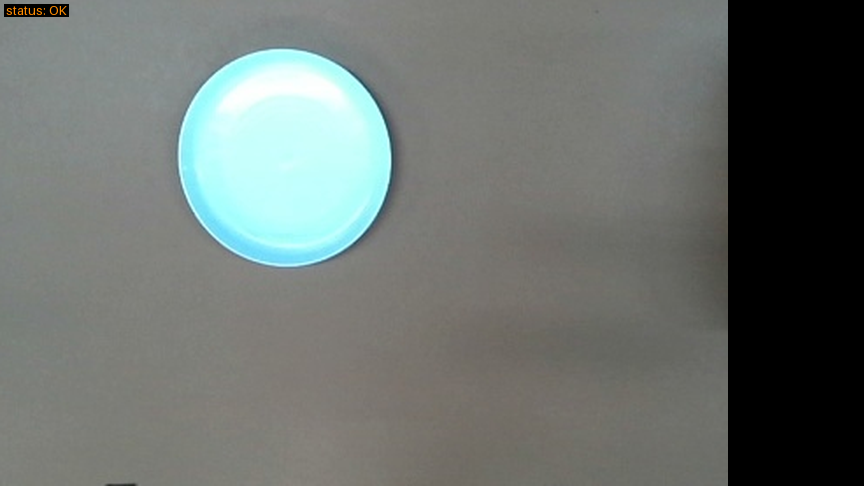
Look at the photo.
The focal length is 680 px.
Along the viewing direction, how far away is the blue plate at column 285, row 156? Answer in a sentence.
The blue plate at column 285, row 156 sits about 59.7 cm away.
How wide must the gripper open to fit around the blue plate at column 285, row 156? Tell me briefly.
roughly 18.6 cm
